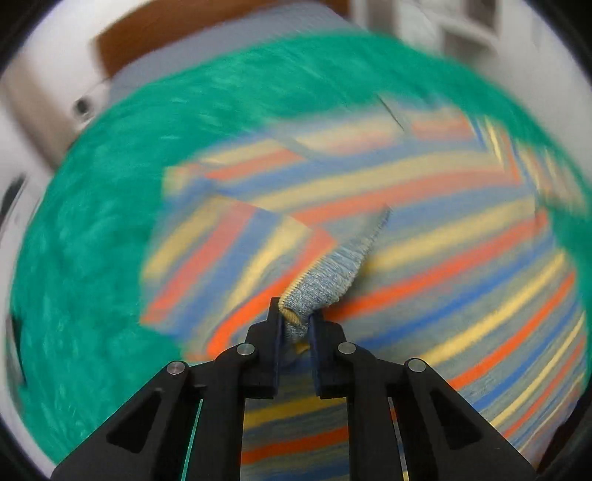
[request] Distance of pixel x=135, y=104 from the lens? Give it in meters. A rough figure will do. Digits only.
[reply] 0.54
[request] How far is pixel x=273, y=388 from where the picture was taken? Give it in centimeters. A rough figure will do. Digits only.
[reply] 7
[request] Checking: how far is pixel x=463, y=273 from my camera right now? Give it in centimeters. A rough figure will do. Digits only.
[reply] 13
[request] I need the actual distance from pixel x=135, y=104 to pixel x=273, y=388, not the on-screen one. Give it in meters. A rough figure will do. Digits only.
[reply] 0.92
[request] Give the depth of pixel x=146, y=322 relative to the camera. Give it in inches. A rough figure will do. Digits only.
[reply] 6
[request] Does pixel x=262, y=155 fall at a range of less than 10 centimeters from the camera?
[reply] No
